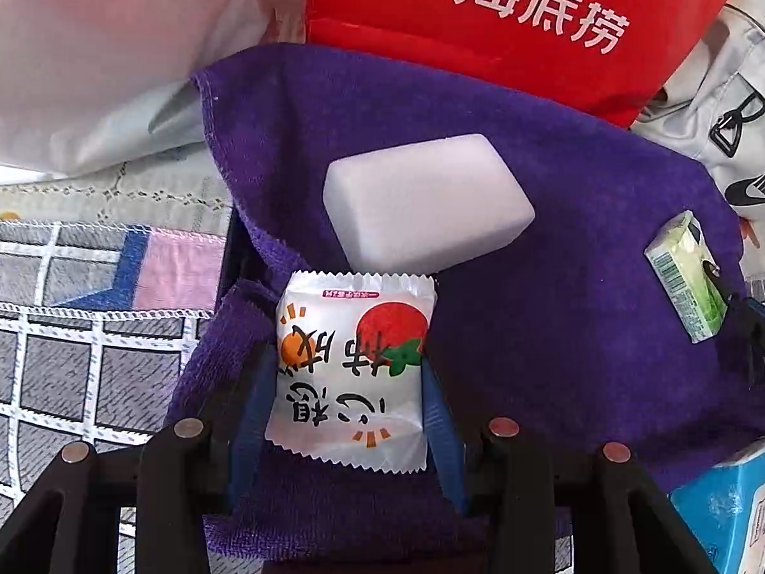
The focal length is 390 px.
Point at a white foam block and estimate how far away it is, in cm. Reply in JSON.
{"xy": [427, 205], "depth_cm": 14.7}
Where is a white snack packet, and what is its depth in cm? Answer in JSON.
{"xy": [349, 332], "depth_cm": 11.7}
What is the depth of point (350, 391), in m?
0.114
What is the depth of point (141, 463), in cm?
6.1
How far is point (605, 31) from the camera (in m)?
0.145
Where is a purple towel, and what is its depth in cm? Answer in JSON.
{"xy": [572, 341], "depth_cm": 16.5}
